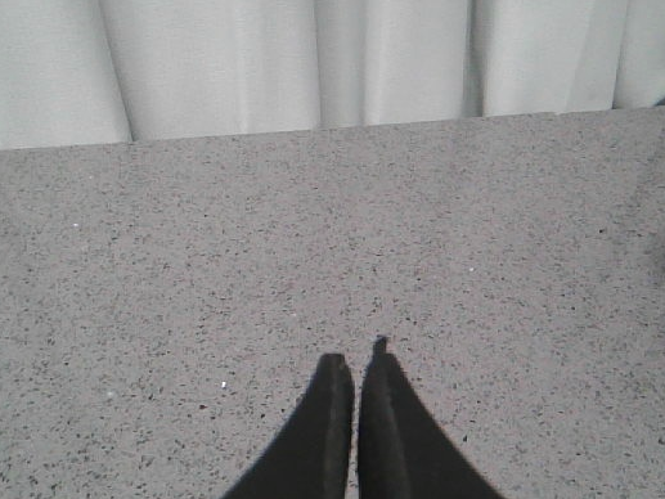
Q1. Figure out whether the surface at (372, 252) or the surface at (309, 81) is nearer the camera.
A1. The surface at (372, 252).

Q2. Which is farther away in this picture, the surface at (286, 342) or the surface at (53, 25)?
A2. The surface at (53, 25).

Q3. How far does the surface at (153, 73) lie from the point of view of this shot? (Unit: millimetres) No need to be exact. Write numbers in words.
A3. Five hundred eighteen millimetres.

Q4. Please report the distance between the lens and the surface at (295, 122). (Unit: millimetres) No need to be exact. Write numbers in words.
A4. Five hundred thirty-seven millimetres.

Q5. Camera-to-surface at (358, 172) range? (Unit: millimetres) No need to be exact. Write numbers in words.
A5. Four hundred ninety-two millimetres.

Q6. I'd like to know the distance between the surface at (372, 252) and the surface at (295, 122). (Unit: millimetres) No need to be exact. Write numbers in words.
A6. One hundred seventy-one millimetres.

